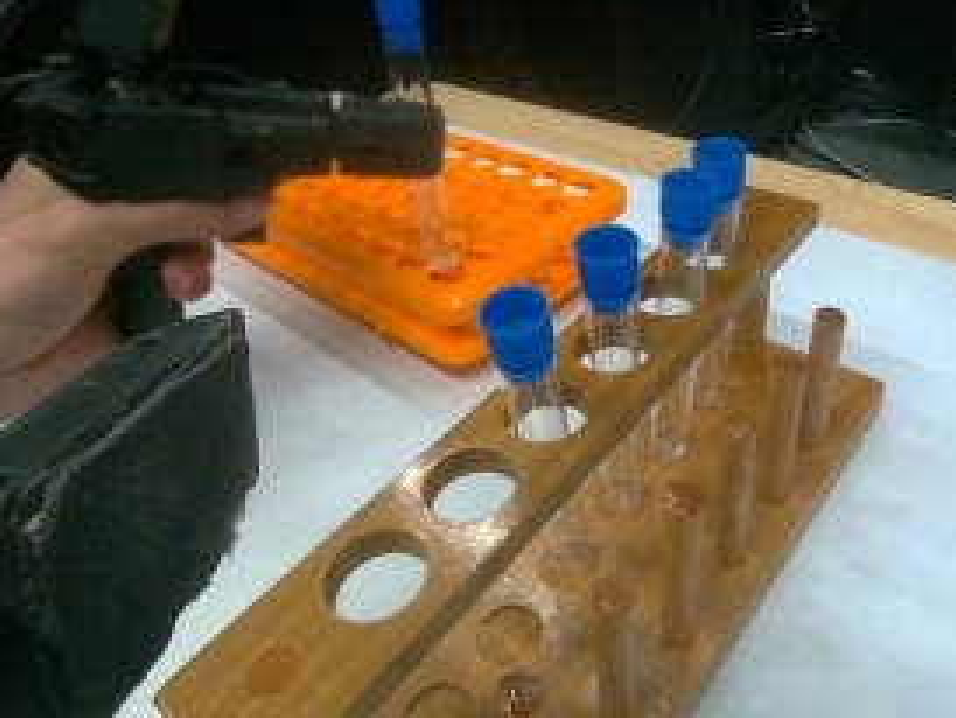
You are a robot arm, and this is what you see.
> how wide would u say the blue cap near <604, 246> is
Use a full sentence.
The true width of the blue cap near <604, 246> is 1.4 centimeters.
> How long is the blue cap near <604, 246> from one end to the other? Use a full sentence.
The maximum extent of the blue cap near <604, 246> is roughly 2.1 centimeters.
